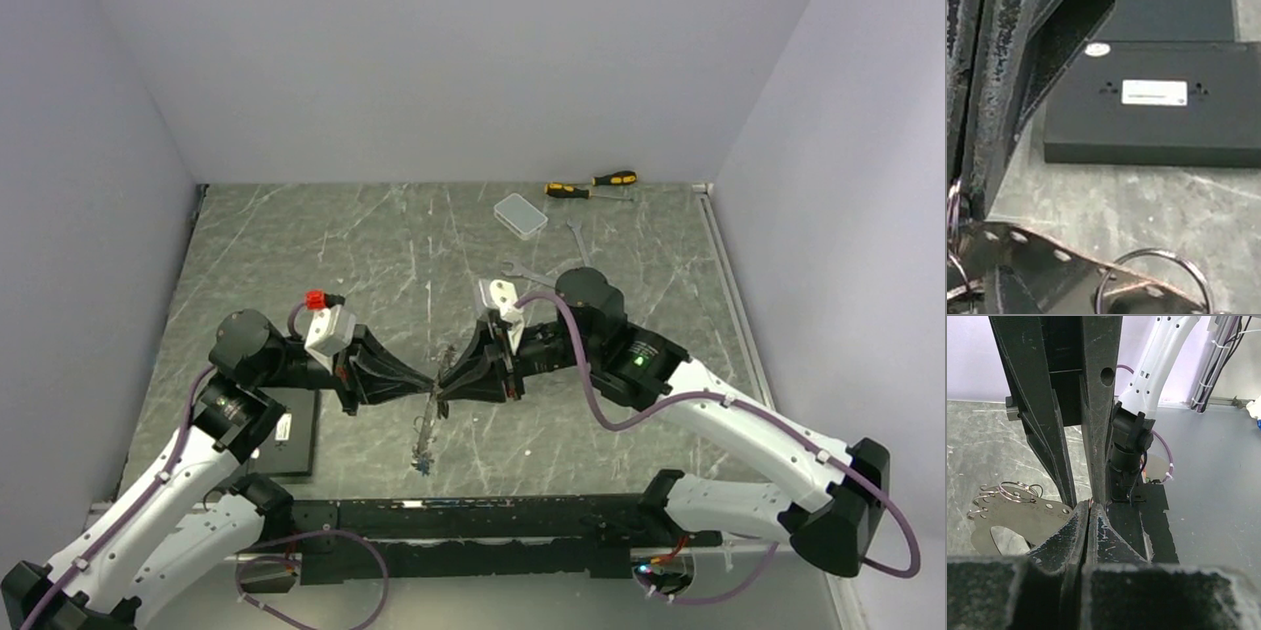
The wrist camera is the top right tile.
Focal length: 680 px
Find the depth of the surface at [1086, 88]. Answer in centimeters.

Approximately 52.1 cm.

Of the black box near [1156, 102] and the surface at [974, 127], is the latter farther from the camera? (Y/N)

N.

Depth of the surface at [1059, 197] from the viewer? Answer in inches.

Approximately 19.5 in.

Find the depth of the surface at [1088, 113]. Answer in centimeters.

Approximately 50.8 cm.

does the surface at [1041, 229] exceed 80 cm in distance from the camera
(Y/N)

N.

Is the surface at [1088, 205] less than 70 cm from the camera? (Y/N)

Y.

